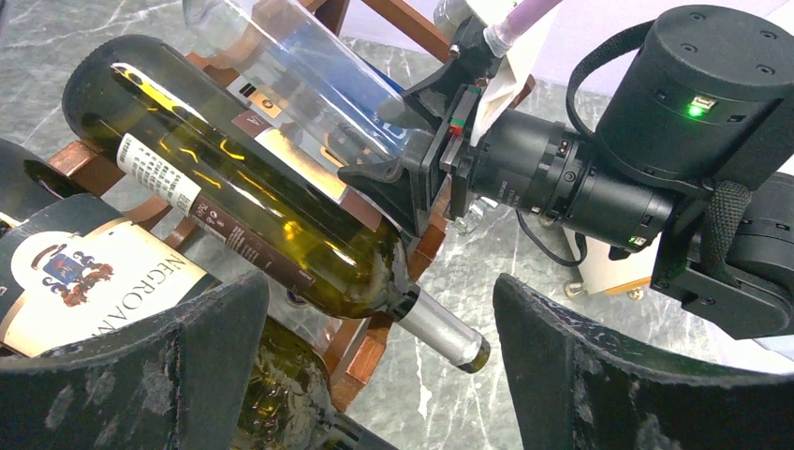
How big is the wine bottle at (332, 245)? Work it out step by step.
Real size ≈ 28.8 cm
Edge pixels: (83, 61), (486, 360)
Size in pixels = √((486 − 83)² + (360 − 61)²) = 502 px
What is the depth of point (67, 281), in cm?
16.4
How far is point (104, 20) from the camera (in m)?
0.537
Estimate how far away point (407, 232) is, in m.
0.261
